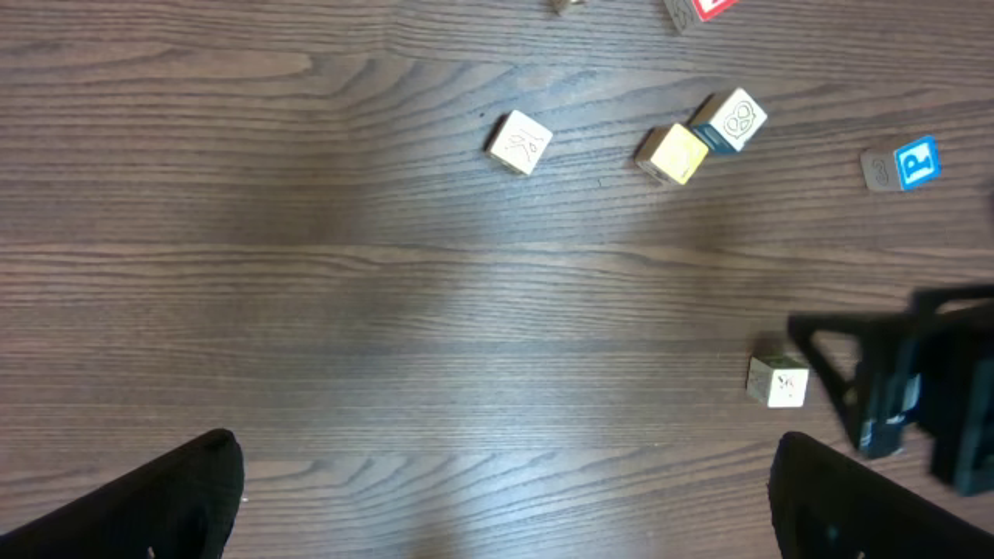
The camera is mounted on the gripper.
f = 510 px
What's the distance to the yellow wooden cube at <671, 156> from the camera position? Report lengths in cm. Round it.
About 33 cm from the camera.
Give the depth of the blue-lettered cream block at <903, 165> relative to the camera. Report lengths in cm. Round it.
The blue-lettered cream block at <903, 165> sits about 35 cm away.
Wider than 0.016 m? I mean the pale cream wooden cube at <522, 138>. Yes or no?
yes
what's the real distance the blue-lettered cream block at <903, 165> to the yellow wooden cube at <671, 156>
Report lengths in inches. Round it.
My estimate is 7 in.
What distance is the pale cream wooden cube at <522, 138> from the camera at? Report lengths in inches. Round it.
Close to 12 in.
